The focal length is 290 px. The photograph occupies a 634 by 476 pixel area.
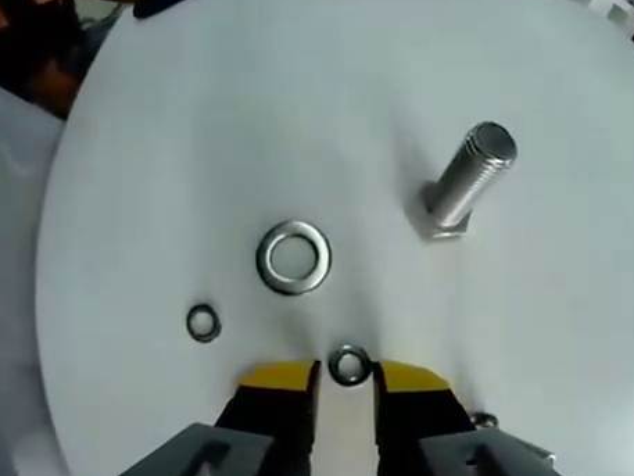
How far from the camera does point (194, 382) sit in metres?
0.12

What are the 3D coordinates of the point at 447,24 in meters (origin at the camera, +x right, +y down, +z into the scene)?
(0.120, -0.203, 0.205)

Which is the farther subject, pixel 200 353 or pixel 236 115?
pixel 236 115

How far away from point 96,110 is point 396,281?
27.7 cm

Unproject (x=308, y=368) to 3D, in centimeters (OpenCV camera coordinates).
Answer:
(-0.3, 4.8, 10.1)

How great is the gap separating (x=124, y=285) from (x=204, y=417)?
0.08m

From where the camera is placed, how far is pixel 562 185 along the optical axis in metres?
0.14

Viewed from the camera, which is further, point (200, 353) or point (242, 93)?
point (242, 93)

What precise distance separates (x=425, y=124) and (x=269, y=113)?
0.314ft

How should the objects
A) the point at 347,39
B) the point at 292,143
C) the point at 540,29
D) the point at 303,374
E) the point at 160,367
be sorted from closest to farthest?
1. the point at 303,374
2. the point at 160,367
3. the point at 292,143
4. the point at 347,39
5. the point at 540,29

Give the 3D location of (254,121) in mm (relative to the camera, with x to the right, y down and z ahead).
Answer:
(-39, -71, 167)

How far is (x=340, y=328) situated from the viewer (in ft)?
0.42

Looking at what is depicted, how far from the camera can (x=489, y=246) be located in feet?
0.44

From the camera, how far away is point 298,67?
0.601 ft

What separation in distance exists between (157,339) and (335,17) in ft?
0.90

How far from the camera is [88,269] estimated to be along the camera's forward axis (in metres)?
0.14

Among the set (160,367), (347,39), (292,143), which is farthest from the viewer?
(347,39)

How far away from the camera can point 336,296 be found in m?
0.13

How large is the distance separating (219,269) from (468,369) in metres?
0.13

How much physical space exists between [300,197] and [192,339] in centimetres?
8.9

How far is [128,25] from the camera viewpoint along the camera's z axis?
0.815ft

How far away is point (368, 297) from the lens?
13.1 centimetres
